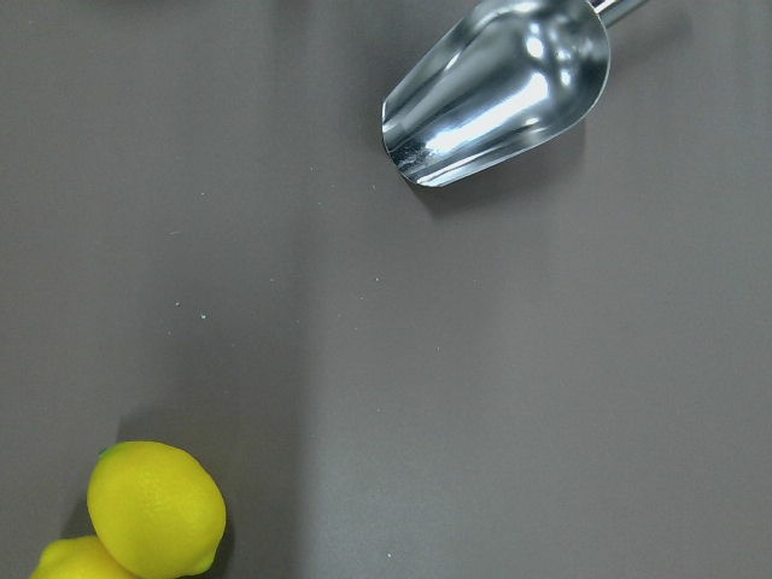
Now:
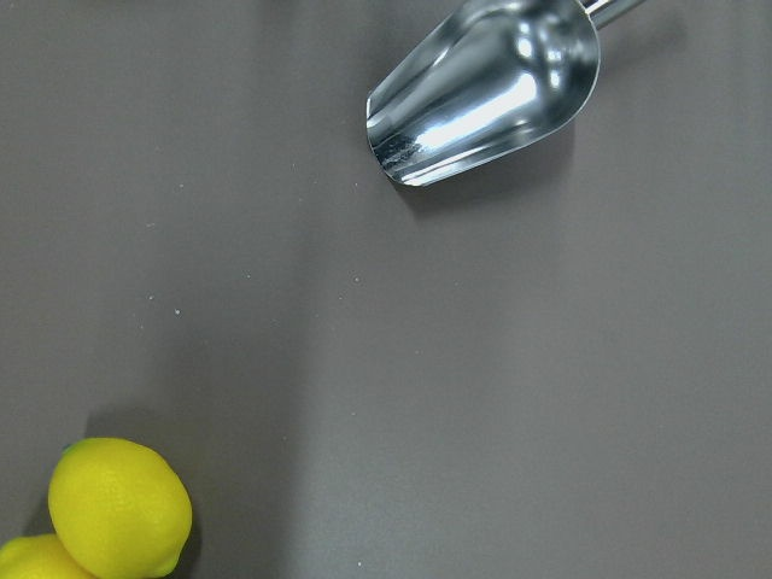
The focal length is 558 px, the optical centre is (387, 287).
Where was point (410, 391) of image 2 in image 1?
[432, 387]
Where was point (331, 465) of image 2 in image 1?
[357, 461]
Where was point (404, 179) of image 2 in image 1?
[420, 180]
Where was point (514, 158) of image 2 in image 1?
[526, 157]
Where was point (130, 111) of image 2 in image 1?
[150, 122]
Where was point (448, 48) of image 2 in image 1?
[459, 52]
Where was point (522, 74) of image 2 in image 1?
[533, 74]
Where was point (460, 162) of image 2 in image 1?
[474, 162]
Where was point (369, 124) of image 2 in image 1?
[384, 129]
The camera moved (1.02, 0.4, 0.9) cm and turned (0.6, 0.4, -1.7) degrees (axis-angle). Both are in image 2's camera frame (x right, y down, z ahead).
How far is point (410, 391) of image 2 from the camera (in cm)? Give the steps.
Match in image 1: (432, 387)
Lens distortion: small
Without the rotation = (432, 387) rotated by (-0.6, -0.4, 1.7) degrees = (425, 394)
Shift in x = 425 - 410 = 15 px
Pixels from centre = 425 - 387 = 38 px
Depth = (focal length * move right - pixels from centre * move ahead) / shift = (558 * 1.02 - 38 * 0.9) / 15 = (569.16 - 34.2) / 15 = 534.96 / 15 = 35.7 cm
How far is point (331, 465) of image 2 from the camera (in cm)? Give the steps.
Match in image 1: (357, 461)
Lens distortion: small
Without the rotation = (357, 461) rotated by (-0.6, -0.4, 1.7) degrees = (348, 466)
Shift in x = 348 - 331 = 17 px
Pixels from centre = 348 - 387 = -39 px
Depth = (focal length * move right - pixels from centre * move ahead) / shift = (558 * 1.02 - (-39) * 0.9) / 17 = (569.16 - (-35.1)) / 17 = 604.26 / 17 = 35.5 cm
